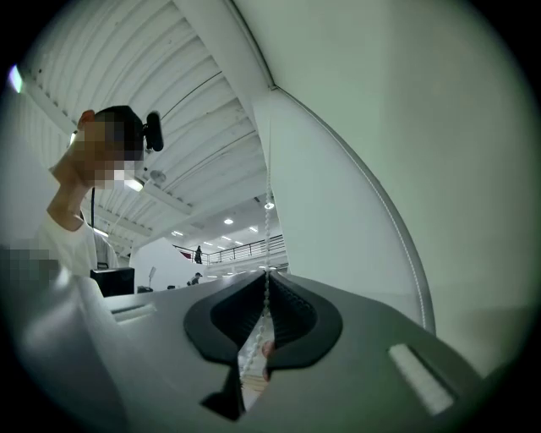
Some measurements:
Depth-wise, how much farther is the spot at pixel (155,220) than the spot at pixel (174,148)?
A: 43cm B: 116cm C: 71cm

B

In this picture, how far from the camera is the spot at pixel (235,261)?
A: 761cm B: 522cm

B

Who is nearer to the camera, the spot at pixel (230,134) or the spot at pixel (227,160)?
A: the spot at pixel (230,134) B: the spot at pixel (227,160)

A

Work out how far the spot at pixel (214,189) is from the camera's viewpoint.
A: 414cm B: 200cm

B

